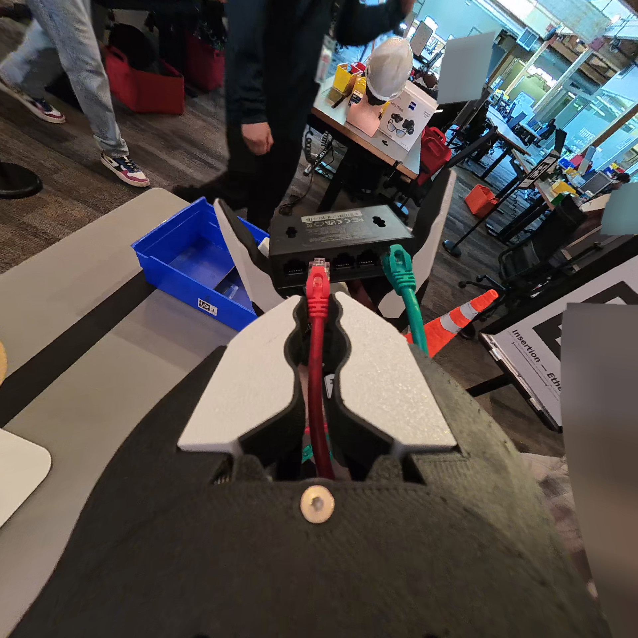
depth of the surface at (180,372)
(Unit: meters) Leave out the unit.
0.472

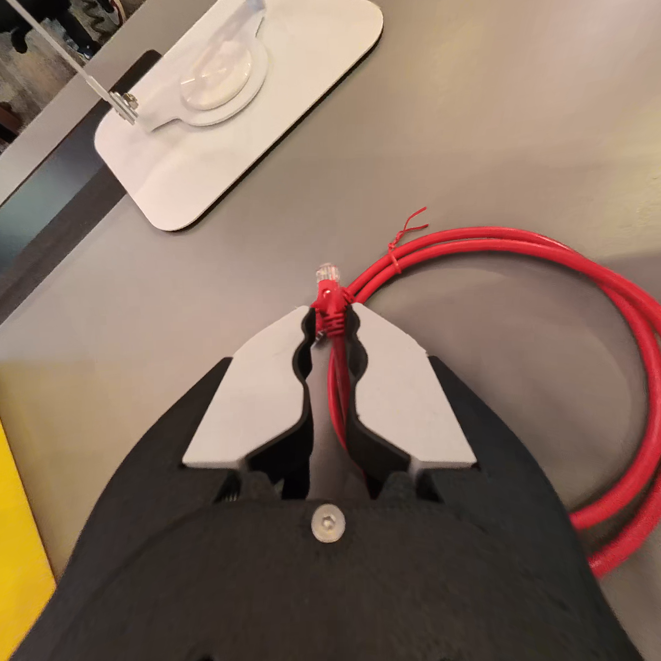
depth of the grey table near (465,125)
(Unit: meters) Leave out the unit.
0.167

